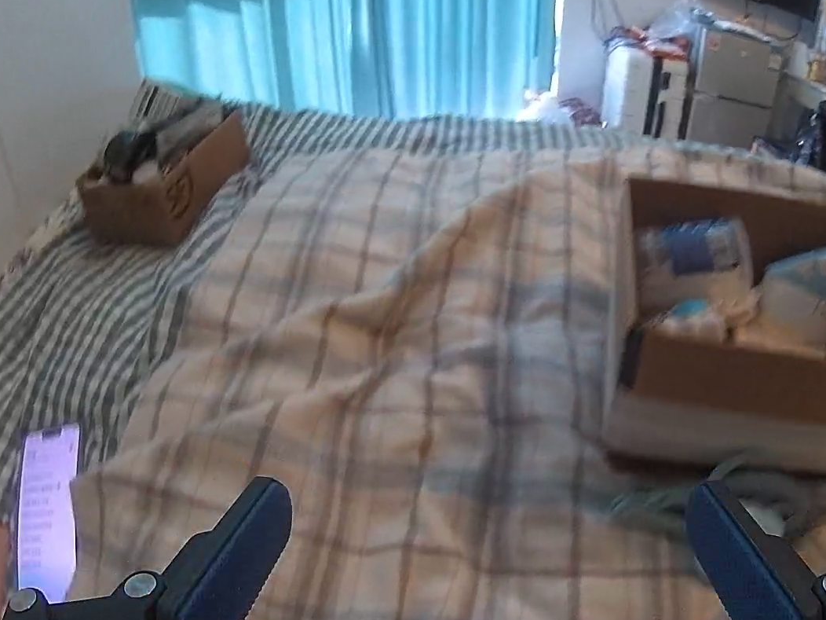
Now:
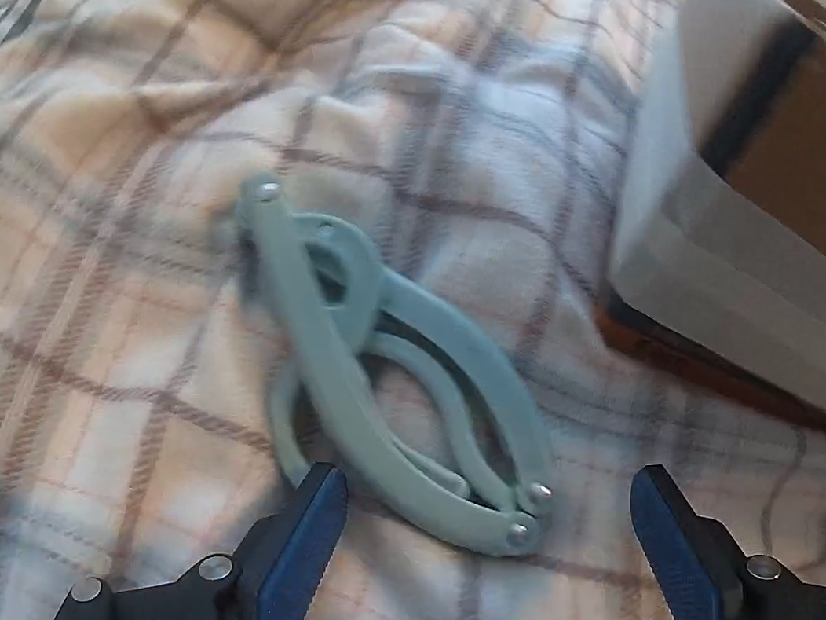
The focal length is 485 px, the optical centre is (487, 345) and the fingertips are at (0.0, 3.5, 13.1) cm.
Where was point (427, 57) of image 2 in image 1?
[479, 331]
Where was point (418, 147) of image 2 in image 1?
[494, 393]
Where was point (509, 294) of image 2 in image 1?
[561, 458]
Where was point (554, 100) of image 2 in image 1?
[557, 329]
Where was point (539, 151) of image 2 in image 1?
[556, 375]
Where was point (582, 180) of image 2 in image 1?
[583, 383]
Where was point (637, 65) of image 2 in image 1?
[606, 263]
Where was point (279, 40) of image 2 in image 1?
[381, 327]
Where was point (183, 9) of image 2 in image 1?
[320, 324]
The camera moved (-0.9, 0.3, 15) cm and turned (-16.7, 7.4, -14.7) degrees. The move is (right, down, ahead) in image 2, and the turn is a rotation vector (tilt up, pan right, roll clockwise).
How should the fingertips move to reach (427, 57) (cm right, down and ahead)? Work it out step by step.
Same point in image 1: (479, 331)
Lens distortion: too large to triangulate
Depth ≈ 16.7 cm
Right of the camera ≈ -2.4 cm
Down from the camera ≈ -11.4 cm
Offset = (right, down, depth) - fingertips = (-2.4, -11.4, 16.7) - (0.0, 3.5, 13.1) = (-2.4, -14.9, 3.6) cm
Is that point where the fingertips would close? no
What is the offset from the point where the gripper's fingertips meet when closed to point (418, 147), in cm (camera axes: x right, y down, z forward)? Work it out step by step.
Same point in image 1: (494, 393)
Lens distortion: too large to triangulate
Depth ≈ 15.0 cm
Right of the camera ≈ -2.3 cm
Down from the camera ≈ -6.6 cm
Offset = (right, down, depth) - fingertips = (-2.3, -6.6, 15.0) - (0.0, 3.5, 13.1) = (-2.3, -10.1, 1.9) cm
Is that point where the fingertips would close? no
